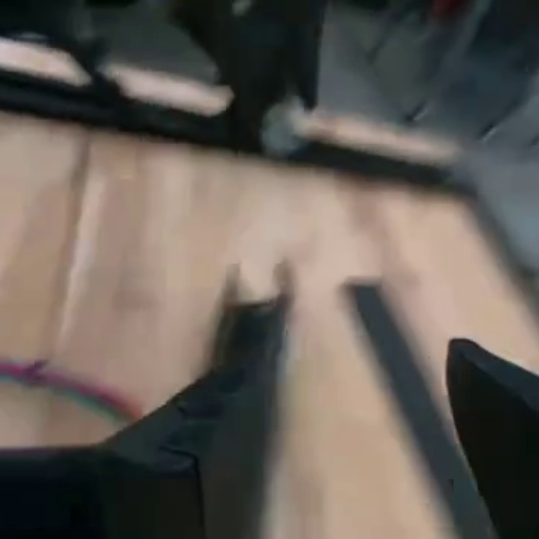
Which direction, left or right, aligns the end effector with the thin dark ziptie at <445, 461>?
right
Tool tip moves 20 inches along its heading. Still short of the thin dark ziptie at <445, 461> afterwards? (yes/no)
no
